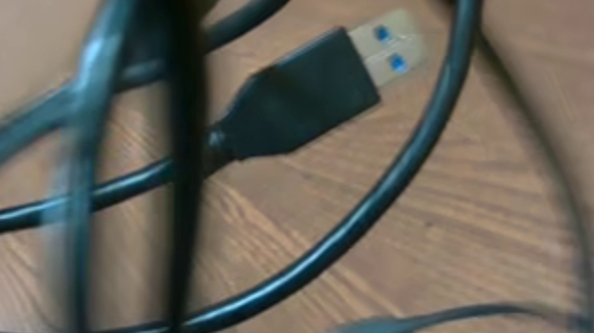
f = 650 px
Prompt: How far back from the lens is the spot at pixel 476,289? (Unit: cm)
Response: 34.6

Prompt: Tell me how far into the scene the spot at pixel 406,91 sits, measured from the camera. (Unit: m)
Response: 0.502

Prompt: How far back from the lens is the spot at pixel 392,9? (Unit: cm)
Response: 60.3

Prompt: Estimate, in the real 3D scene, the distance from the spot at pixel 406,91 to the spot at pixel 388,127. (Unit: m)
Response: 0.039

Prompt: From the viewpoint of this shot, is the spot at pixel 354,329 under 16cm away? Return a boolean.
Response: false

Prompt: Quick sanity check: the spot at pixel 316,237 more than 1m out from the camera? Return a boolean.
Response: false

